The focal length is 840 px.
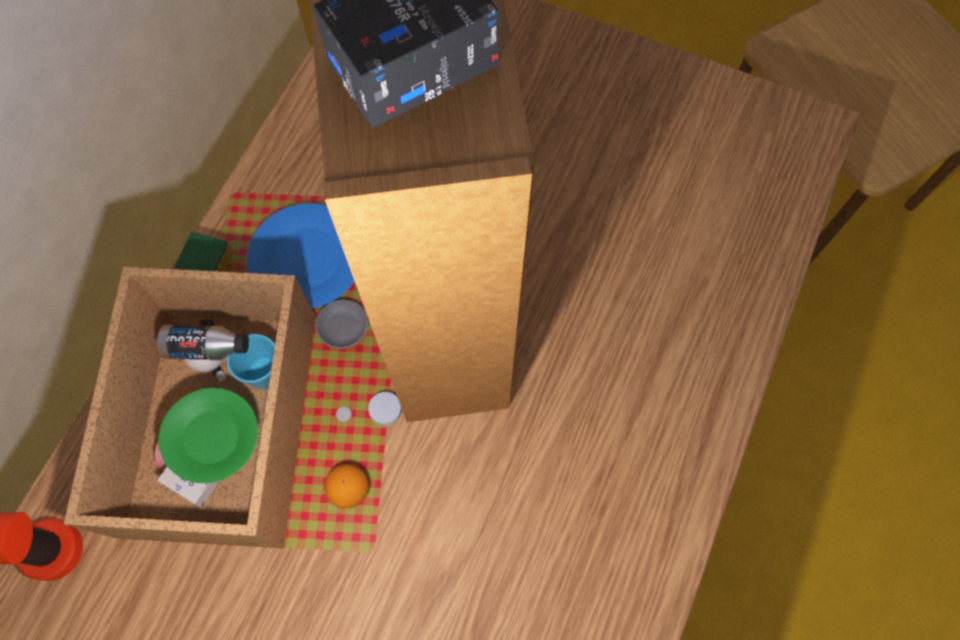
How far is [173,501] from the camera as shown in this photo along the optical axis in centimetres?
129.8

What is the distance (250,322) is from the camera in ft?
4.606

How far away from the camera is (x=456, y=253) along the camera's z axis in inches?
31.01

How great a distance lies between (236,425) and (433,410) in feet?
0.972

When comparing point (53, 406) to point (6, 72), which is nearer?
point (6, 72)

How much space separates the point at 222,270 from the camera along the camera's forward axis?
142.8 cm

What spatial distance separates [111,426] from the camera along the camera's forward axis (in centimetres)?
121.9

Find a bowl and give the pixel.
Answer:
[341,324]

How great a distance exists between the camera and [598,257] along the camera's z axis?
4.745 ft

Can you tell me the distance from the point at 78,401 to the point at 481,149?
4.838ft

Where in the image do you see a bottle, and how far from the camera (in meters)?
(199,342), 1.255 meters

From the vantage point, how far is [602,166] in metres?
1.511

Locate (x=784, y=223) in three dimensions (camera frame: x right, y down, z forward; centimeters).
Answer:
(53.5, -16.9, 146.7)

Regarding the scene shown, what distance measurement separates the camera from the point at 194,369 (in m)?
1.328

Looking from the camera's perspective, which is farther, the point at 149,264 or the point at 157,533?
the point at 149,264

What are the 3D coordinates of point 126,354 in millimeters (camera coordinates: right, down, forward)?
(-531, 52, 1256)

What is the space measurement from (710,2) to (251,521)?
1992mm

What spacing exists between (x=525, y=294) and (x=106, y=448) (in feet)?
2.272

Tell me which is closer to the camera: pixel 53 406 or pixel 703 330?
pixel 703 330
